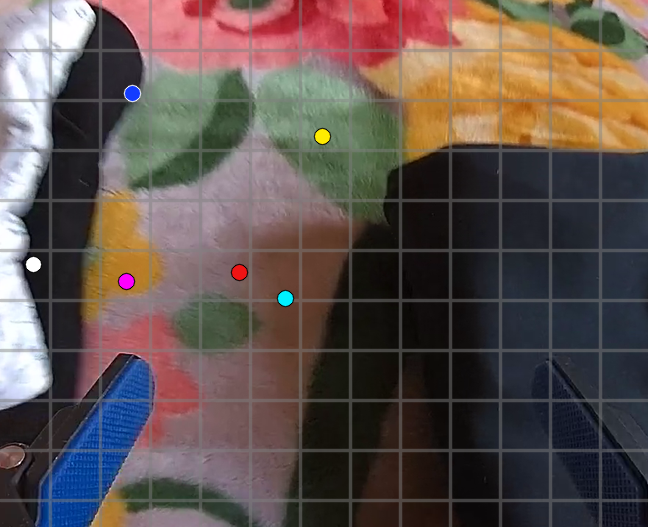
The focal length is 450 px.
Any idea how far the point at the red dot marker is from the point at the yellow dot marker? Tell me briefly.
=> Roughly 11.8cm in a straight line.
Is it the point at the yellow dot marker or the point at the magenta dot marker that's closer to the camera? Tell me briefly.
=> The point at the magenta dot marker is nearer.
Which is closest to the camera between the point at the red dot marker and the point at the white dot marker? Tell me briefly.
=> That's the point at the white dot marker.
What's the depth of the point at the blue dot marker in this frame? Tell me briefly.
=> About 29.4cm.
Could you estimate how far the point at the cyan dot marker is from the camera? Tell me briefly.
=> The camera is 27.2cm from the point at the cyan dot marker.
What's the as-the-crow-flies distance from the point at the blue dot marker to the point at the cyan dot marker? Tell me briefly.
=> Estimated: 18.3cm.
